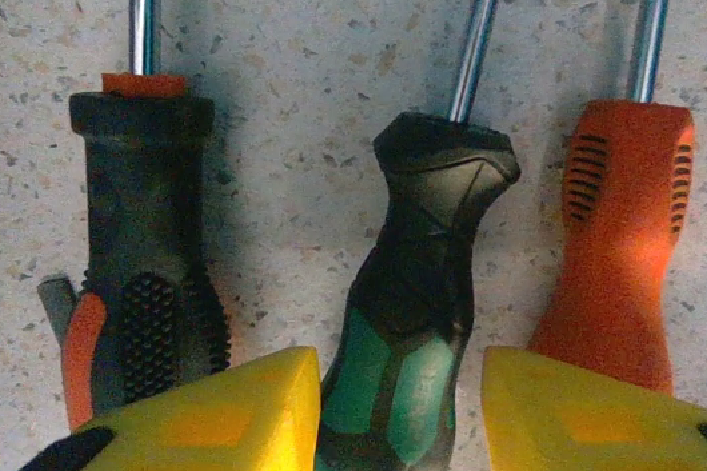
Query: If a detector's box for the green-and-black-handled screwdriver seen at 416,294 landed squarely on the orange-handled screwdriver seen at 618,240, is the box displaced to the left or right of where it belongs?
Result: right
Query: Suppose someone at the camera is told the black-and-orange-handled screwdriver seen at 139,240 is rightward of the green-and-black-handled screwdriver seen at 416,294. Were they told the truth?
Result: no
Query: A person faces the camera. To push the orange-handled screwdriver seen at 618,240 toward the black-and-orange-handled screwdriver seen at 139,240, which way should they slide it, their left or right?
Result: right
